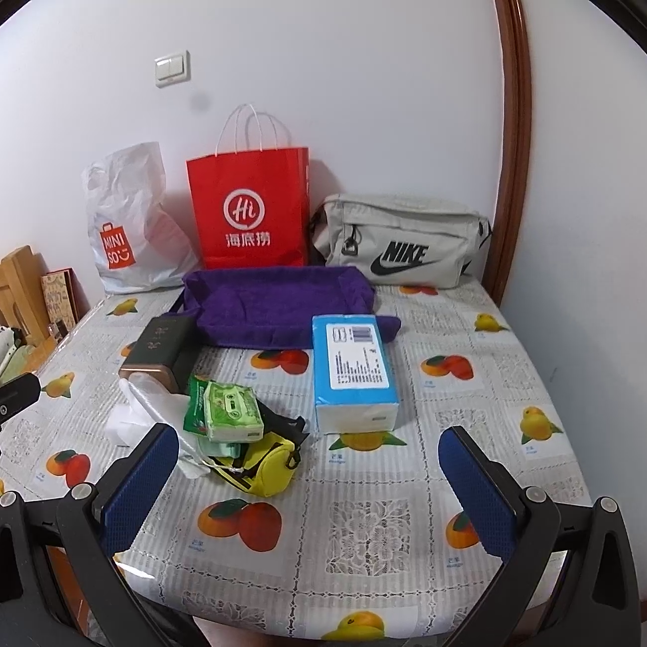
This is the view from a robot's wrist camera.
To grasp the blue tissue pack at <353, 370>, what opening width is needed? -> 8.9 centimetres
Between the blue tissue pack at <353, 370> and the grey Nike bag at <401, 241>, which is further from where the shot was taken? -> the grey Nike bag
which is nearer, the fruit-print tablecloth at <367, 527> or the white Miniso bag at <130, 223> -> the fruit-print tablecloth
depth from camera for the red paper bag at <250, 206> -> 55.6 centimetres
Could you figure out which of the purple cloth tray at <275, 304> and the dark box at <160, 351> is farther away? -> the purple cloth tray
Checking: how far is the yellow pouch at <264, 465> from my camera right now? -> 26.9 centimetres
